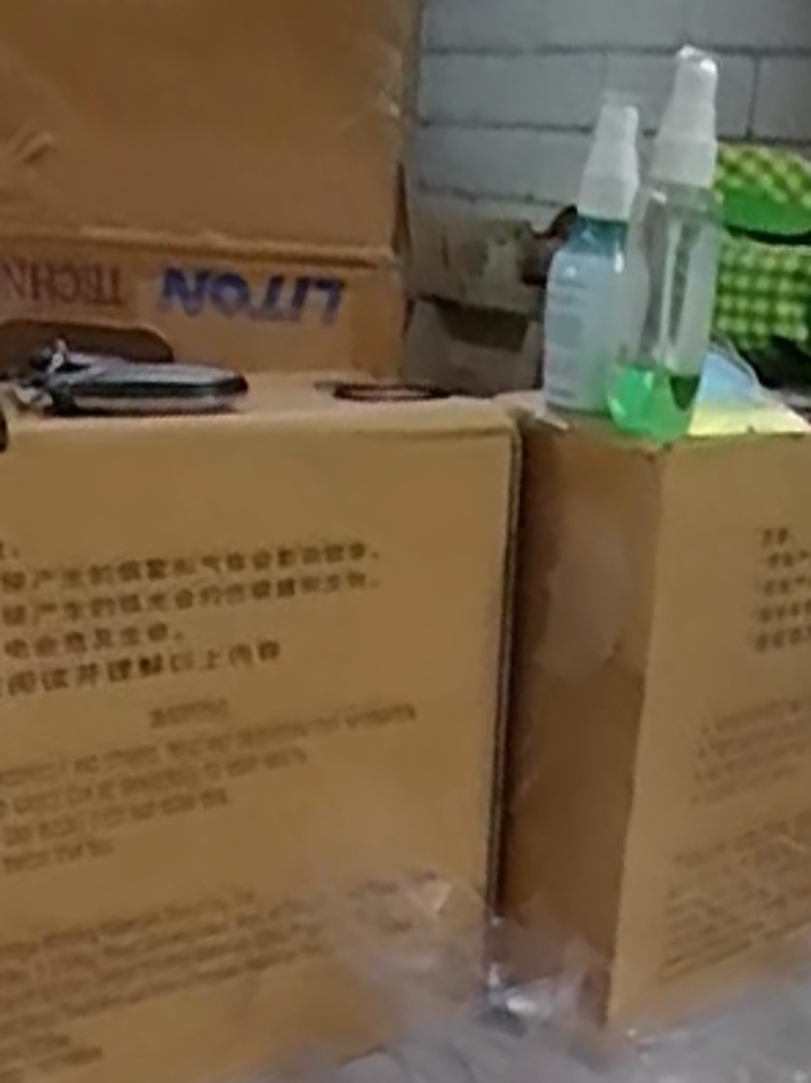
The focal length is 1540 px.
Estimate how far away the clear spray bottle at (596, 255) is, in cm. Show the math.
Endpoints: (612, 95), (568, 410)
Actual size ~ 12.6 cm
Size in pixels = sqrt((612 - 568)**2 + (410 - 95)**2) = 318 px
Distance = focal length * actual size / size in pixels = 1540 * 12.6 / 318 = 61.0 cm
